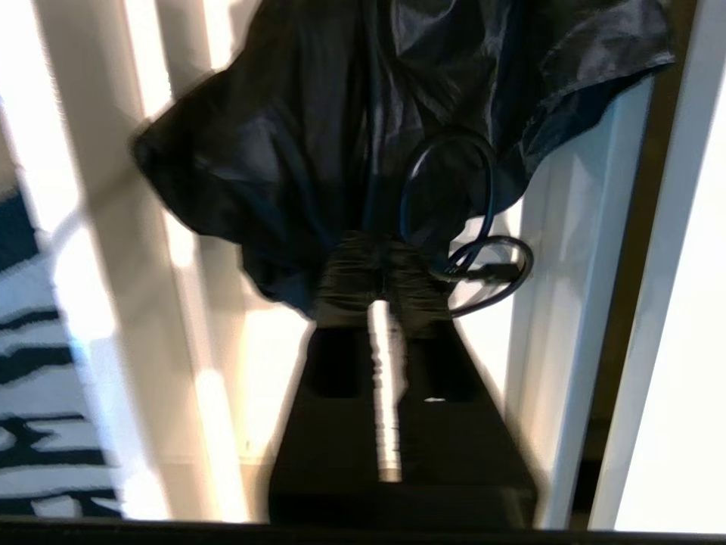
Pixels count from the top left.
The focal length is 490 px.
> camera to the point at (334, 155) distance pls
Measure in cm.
19.0 cm.
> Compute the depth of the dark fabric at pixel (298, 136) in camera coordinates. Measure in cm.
18.5 cm.
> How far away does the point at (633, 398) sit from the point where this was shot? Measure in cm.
17.9 cm.
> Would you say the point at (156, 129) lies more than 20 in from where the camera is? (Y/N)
N.
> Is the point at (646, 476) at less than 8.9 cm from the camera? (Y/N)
N.
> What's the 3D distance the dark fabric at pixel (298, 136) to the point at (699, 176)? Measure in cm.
12.9 cm.
